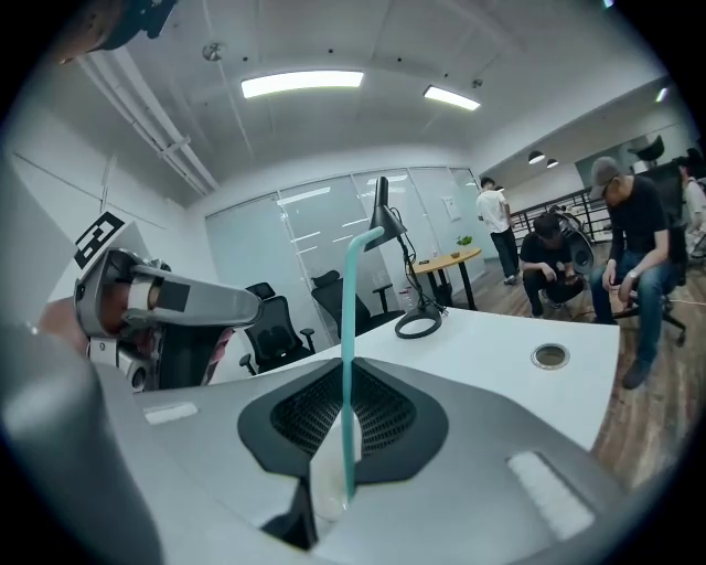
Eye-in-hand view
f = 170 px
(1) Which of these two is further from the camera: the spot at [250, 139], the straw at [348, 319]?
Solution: the spot at [250, 139]
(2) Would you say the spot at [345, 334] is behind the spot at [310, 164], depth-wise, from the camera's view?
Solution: no
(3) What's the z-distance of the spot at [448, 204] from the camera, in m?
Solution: about 2.71m
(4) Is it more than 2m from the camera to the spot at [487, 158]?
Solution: yes
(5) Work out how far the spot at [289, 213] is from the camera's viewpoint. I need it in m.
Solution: about 2.03m
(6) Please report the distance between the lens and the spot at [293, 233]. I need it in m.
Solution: about 2.04m
